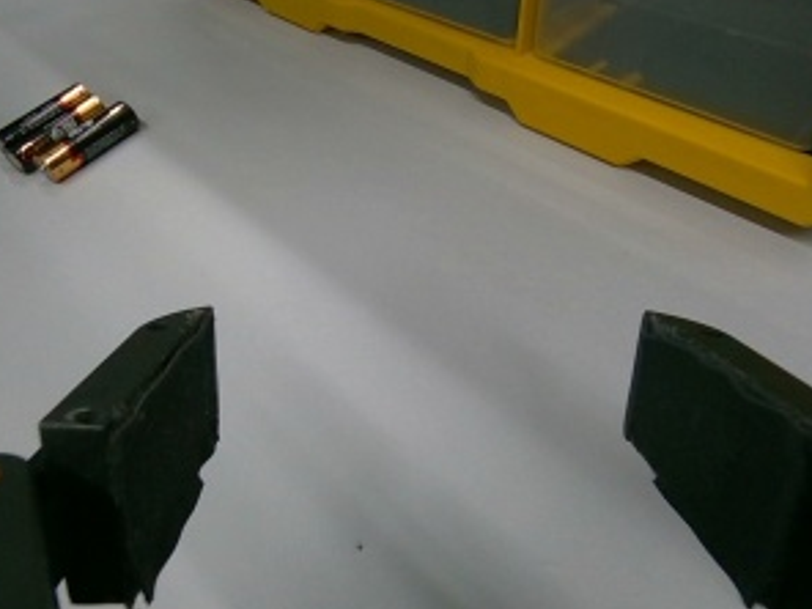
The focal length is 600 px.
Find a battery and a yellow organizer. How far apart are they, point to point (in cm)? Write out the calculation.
Battery: pixel (116, 127), depth ≈ 27.8 cm
Yellow organizer: pixel (755, 78), depth ≈ 19.7 cm
Difference in the image plane ≈ 24.6 cm
Depth difference = 27.8 - 19.7 = 8.1 cm
Total distance = √(difference in the image plane² + depth difference²) = √(24.6² + 8.1²) = 25.9 cm
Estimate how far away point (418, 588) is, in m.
0.14
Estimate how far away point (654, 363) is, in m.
0.09
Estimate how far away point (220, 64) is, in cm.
32.5
